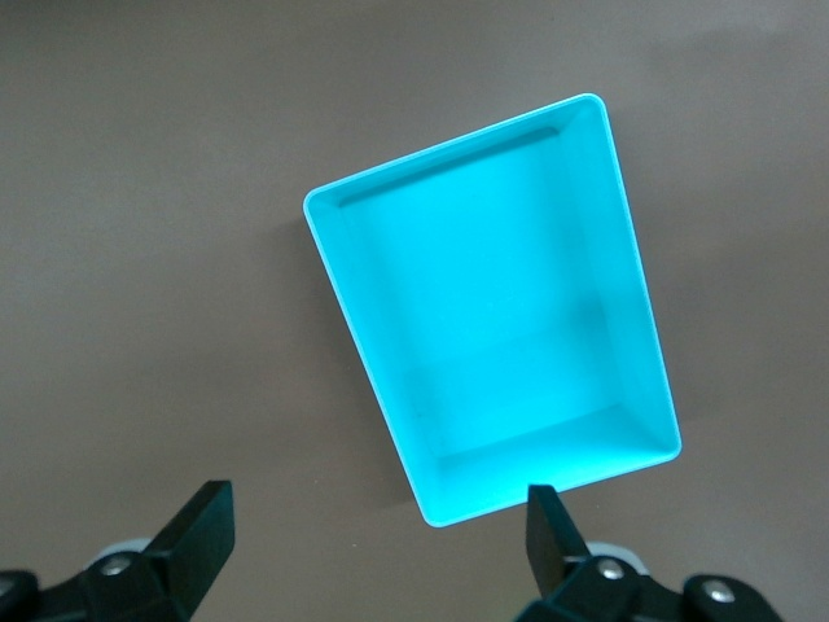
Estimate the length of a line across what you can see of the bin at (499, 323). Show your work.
Physical span ~ 23.8 cm
Edge pixels: (363, 365), (643, 271)
Apparent span = sqrt((643 - 363)**2 + (365 - 271)**2) = 295 px
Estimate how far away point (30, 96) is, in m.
0.468
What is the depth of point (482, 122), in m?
0.471
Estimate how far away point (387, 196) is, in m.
0.484
